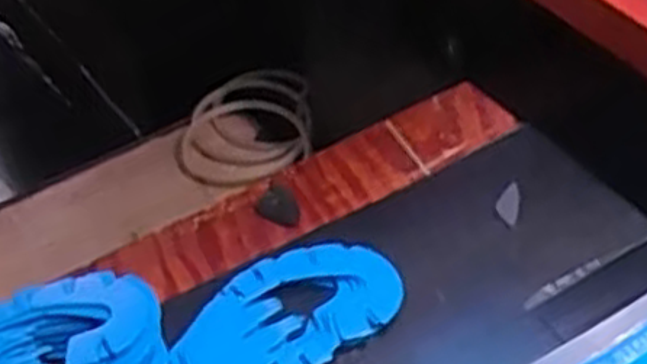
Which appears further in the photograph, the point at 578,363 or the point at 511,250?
the point at 511,250

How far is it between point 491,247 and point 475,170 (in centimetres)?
7.2

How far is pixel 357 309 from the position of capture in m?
0.551

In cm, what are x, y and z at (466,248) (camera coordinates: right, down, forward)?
(8.4, 4.0, 59.1)

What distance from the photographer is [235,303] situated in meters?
0.559

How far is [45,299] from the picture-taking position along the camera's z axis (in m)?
0.531

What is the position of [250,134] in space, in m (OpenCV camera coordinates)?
(-0.081, -0.053, 1.093)

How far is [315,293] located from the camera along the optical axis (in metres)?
0.566

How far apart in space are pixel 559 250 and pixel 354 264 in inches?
4.68

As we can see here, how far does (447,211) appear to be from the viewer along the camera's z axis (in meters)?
0.616

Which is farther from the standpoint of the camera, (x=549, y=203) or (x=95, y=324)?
(x=549, y=203)

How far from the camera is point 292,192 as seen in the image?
63.3 centimetres

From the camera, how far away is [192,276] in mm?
607

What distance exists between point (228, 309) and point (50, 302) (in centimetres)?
10.0

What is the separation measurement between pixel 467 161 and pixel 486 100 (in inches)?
2.48

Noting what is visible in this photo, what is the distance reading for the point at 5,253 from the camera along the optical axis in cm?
100.1

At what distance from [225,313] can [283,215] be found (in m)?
0.092

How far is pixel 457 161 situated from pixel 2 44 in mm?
837

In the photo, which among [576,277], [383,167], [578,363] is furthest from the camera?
[383,167]

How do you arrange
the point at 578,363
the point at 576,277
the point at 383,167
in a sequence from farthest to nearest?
the point at 383,167 > the point at 576,277 > the point at 578,363

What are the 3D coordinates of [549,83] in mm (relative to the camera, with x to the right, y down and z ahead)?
(154, -67, 700)

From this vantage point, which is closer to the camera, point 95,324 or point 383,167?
point 95,324

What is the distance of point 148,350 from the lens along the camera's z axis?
516mm
